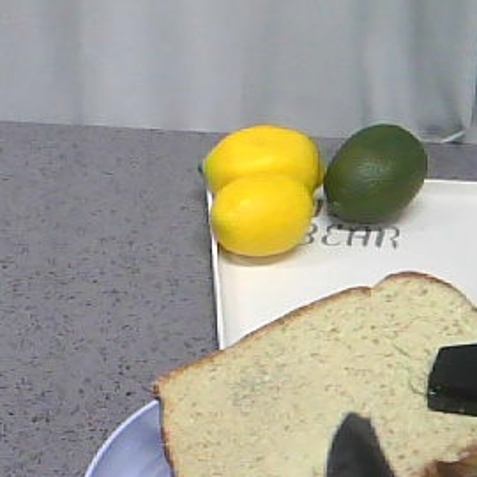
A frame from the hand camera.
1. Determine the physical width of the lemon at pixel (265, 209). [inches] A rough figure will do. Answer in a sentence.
Edge to edge, the lemon at pixel (265, 209) spans 3 in.
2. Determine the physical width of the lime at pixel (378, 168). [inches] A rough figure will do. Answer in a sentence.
Edge to edge, the lime at pixel (378, 168) spans 3 in.
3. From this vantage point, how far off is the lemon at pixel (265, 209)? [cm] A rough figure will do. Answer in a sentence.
The camera sees the lemon at pixel (265, 209) at a depth of 58 cm.
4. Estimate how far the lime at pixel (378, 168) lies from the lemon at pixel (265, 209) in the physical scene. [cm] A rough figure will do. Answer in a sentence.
The lime at pixel (378, 168) lies at a distance from the lemon at pixel (265, 209) of about 10 cm.
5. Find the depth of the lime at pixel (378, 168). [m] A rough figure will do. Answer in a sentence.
The distance from the camera to the lime at pixel (378, 168) is 0.62 m.
